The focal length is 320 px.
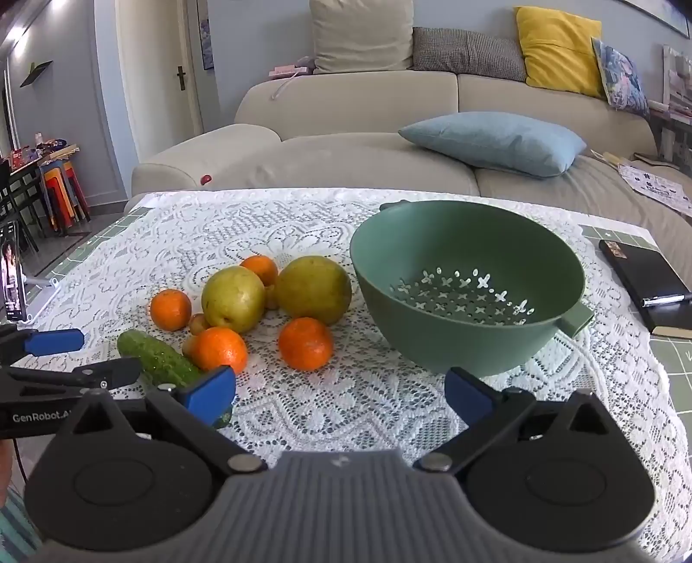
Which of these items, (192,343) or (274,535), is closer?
(274,535)

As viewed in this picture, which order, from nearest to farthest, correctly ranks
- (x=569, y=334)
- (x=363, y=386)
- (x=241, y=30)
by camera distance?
(x=569, y=334) → (x=363, y=386) → (x=241, y=30)

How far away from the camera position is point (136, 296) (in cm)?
37.2

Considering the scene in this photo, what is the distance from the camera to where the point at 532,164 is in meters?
0.594

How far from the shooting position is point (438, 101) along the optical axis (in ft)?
3.515

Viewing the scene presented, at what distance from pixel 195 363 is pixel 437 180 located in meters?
0.608

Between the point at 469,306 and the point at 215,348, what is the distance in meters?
0.238

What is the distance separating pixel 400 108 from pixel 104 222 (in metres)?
2.237

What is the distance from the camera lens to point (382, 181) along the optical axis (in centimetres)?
65.4

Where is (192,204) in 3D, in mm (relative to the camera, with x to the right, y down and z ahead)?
(-329, -193, 645)

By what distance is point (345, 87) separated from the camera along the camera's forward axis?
3.773 feet

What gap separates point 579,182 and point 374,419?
775 millimetres

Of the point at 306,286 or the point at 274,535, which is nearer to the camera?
the point at 274,535

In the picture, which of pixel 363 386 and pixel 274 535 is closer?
pixel 274 535

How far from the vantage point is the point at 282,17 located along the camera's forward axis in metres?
1.136

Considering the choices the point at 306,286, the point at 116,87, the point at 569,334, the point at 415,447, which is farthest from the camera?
the point at 116,87

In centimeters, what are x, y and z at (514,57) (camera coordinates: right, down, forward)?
(71.2, -96.3, 92.8)

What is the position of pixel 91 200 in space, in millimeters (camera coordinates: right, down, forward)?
(-2161, -789, 2114)

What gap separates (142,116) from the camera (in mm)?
1970

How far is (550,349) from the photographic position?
249 millimetres

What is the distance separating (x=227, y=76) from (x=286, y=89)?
48.9 centimetres

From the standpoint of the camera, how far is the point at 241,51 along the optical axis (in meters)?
1.282

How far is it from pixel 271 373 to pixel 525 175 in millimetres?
706
